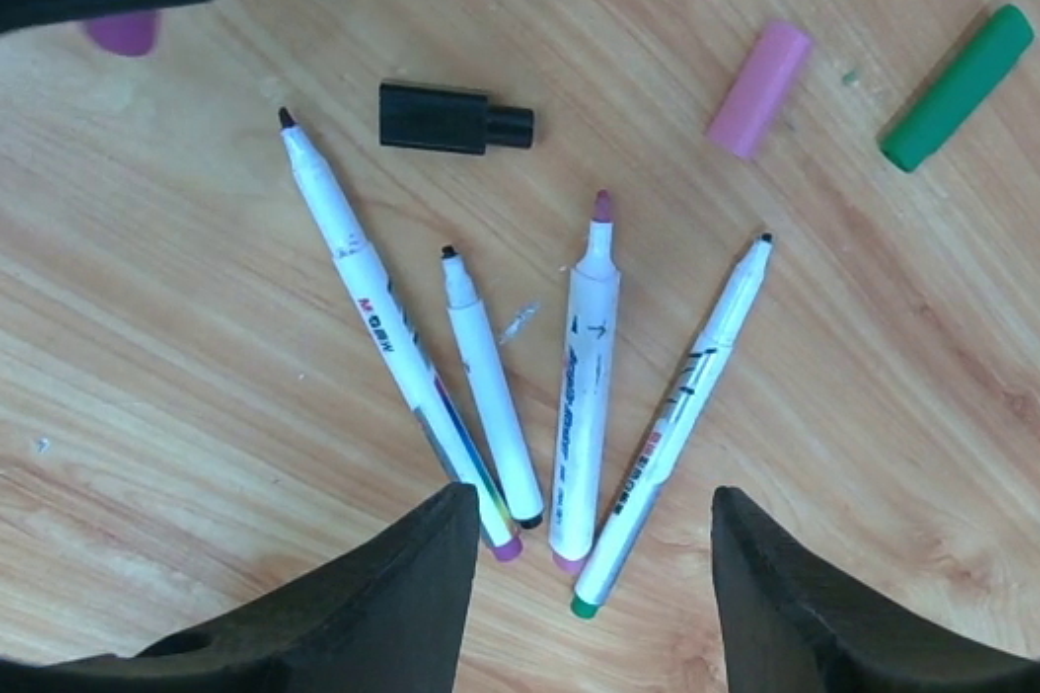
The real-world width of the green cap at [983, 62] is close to 0.5 inches.
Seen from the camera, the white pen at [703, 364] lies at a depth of 8.2 inches.
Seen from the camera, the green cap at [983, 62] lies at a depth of 7.2 inches.
